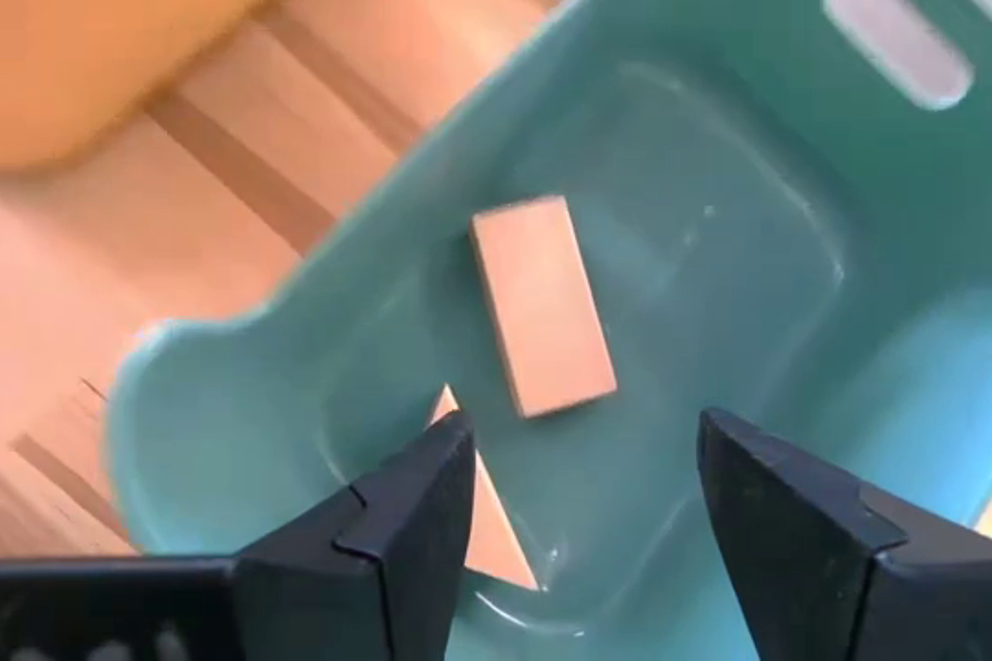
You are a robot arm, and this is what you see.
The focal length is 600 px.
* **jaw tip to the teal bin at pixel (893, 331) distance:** 5 in
